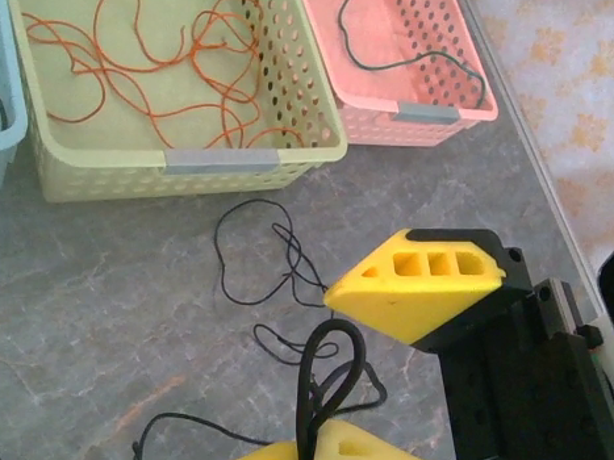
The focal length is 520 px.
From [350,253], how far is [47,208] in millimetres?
246

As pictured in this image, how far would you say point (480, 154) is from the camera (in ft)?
2.064

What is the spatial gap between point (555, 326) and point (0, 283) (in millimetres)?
302

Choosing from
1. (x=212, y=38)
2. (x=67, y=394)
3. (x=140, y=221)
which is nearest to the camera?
(x=67, y=394)

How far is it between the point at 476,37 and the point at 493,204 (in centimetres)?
31.0

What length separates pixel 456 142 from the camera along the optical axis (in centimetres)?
61.3

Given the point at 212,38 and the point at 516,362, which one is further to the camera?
the point at 212,38

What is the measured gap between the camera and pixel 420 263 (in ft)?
0.628

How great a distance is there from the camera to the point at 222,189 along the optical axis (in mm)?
404

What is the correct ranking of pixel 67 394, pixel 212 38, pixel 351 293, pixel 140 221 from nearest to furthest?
pixel 351 293, pixel 67 394, pixel 140 221, pixel 212 38

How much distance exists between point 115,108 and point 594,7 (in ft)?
2.125

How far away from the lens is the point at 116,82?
39.9 cm

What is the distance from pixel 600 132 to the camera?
71.5 centimetres

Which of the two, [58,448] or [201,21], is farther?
[201,21]

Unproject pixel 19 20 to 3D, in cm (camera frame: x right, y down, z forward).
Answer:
(-15.9, -11.6, 28.9)

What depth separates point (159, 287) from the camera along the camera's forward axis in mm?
359

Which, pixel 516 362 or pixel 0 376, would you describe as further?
pixel 0 376

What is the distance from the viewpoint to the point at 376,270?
0.617 feet

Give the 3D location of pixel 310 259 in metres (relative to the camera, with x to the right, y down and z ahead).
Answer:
(0.003, 0.025, 0.438)

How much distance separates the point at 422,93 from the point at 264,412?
1.302 feet

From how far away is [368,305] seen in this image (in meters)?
0.194

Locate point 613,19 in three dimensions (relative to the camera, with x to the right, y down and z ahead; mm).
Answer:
(398, -273, 690)

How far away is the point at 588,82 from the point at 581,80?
0.033ft
